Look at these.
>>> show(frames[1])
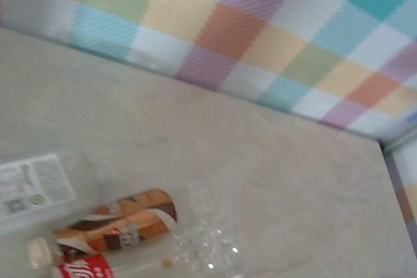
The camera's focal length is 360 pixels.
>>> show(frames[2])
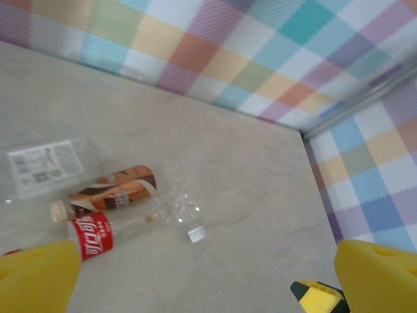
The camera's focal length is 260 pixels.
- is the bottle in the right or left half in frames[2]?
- left
